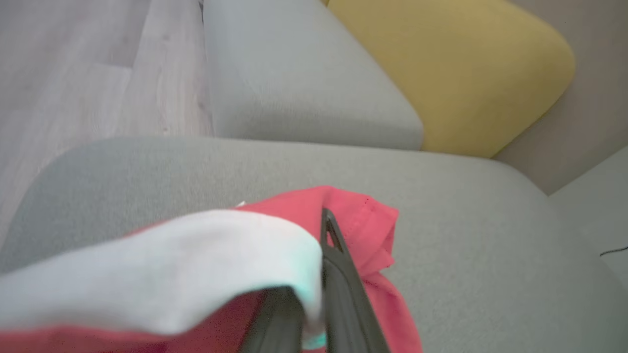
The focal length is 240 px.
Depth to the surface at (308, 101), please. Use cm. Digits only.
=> 55.7
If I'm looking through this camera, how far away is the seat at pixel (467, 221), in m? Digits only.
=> 0.464
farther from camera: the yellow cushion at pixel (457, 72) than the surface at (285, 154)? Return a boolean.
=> true
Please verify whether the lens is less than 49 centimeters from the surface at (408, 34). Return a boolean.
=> false
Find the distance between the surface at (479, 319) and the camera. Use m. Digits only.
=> 0.325
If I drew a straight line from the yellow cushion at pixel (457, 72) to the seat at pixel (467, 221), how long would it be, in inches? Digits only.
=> 17.4
